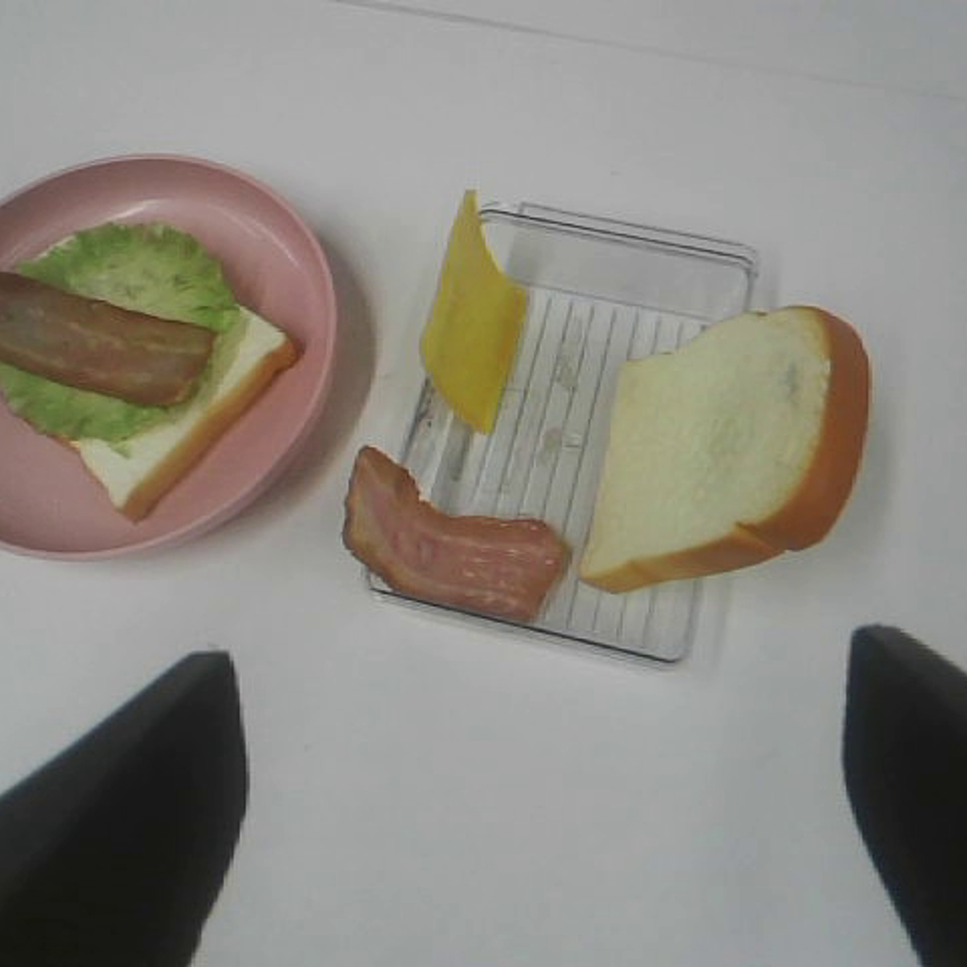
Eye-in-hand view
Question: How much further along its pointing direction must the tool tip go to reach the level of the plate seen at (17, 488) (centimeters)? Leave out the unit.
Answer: 32.8

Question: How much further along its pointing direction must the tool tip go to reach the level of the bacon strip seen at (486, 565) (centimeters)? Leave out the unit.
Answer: 29.0

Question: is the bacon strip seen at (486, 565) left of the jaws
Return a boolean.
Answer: true

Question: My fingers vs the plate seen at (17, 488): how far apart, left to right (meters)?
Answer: left: 0.226

